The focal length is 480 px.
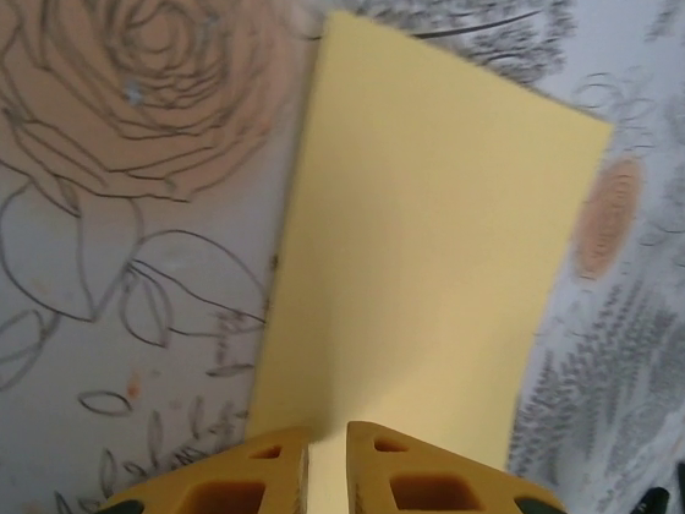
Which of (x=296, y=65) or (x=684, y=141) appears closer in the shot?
(x=296, y=65)

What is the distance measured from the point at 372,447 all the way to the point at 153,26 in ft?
0.224

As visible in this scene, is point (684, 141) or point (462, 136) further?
point (684, 141)

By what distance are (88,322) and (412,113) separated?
0.061 metres

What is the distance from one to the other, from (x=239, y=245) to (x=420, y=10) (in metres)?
0.048

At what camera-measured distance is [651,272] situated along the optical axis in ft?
0.665

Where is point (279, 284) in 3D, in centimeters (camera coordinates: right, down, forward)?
(-1.0, 0.4, 7.7)

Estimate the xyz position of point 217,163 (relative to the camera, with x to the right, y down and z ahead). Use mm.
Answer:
(-17, -12, 64)

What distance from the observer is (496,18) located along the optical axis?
0.091 metres

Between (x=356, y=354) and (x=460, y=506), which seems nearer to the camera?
(x=460, y=506)

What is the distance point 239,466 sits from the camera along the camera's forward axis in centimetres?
7.2

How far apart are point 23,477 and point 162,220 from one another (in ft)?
0.125

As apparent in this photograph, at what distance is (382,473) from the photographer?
7.0 cm

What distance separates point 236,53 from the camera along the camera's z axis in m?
0.061

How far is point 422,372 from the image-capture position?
11.2 centimetres

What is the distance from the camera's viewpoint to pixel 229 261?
0.229 ft

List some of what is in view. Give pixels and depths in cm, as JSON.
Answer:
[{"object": "flat paper", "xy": [421, 231], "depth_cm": 9.5}]

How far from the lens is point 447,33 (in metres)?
0.084
